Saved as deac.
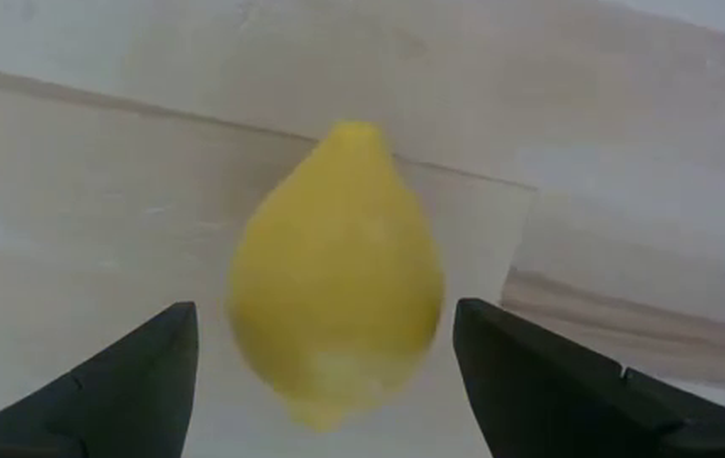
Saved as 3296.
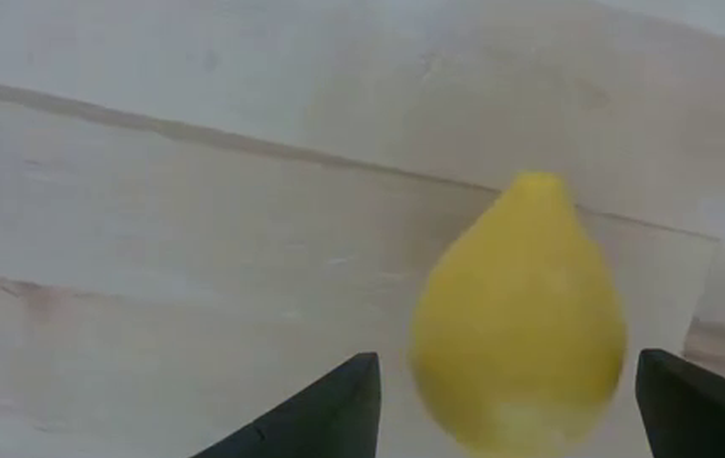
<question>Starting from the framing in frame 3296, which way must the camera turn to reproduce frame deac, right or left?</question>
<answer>Right</answer>
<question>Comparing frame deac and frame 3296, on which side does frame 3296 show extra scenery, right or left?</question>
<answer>Left</answer>
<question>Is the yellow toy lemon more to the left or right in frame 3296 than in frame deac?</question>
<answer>Right</answer>
